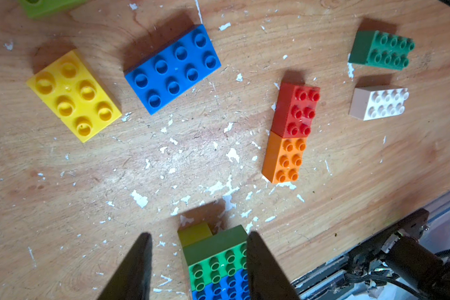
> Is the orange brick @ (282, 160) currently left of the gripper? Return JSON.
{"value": false}
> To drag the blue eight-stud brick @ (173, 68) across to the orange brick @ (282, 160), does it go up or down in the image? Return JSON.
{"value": "down"}
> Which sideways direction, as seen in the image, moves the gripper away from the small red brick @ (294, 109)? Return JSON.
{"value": "left"}
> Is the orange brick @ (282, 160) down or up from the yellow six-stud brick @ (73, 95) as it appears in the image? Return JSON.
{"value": "down"}
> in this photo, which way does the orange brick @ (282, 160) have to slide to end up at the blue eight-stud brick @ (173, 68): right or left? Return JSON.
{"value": "left"}
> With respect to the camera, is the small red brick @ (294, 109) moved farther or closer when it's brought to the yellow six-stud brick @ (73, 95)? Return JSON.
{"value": "closer"}
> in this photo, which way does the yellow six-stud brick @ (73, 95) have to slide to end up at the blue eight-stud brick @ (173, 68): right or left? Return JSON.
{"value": "right"}
